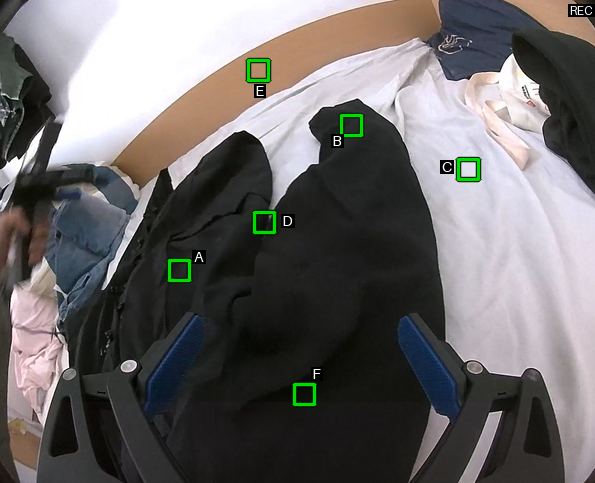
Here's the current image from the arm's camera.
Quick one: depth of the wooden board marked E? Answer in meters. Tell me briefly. Approximately 0.713m.
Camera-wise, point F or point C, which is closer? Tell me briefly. That's point F.
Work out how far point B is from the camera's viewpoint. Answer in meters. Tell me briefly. The camera is 0.263m from point B.
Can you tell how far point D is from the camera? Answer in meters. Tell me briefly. It's about 0.271m away.
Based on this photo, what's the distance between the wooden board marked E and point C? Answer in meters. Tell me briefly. Approximately 0.811m.
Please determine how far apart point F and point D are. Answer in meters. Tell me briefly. 0.192m
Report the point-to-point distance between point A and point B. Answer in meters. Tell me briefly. Just about 0.277m.
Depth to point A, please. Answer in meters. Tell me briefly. It's 0.284m away.
